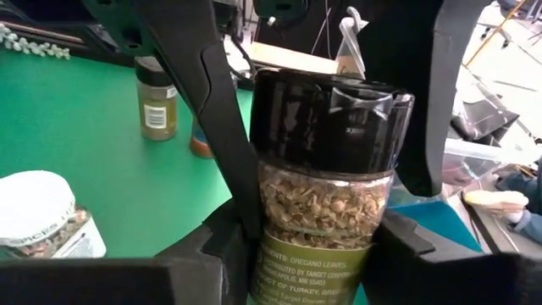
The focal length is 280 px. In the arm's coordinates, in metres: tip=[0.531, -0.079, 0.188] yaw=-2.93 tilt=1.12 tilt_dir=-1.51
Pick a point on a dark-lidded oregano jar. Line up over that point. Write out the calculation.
Dark-lidded oregano jar: pixel (326, 183)
Going straight down, the gripper lands: below the image
Offset right in the image ≈ -0.010 m
Offset up in the image ≈ -0.020 m (measured in the arm's xy plane; from this camera angle, the point appears above the landing spot)
Image right, in the arm's axes = (cos(yaw), sin(yaw)) = (cos(-2.93), sin(-2.93)) = (-0.978, -0.210)
Image up, in the arm's axes = (-sin(yaw), cos(yaw)) = (0.210, -0.978)
Move = offset right · image right + offset up · image up = -0.010 · (-0.978, -0.210) + (-0.020) · (0.210, -0.978) = (0.006, 0.022) m
Target = tip + move = (0.531, -0.079) + (0.006, 0.022) = (0.537, -0.057) m
Length of the move = √(0.006² + 0.022²) = 0.023 m
Lined up before moving (within 0.02 m)? 0.023 ≥ 0.02, so no
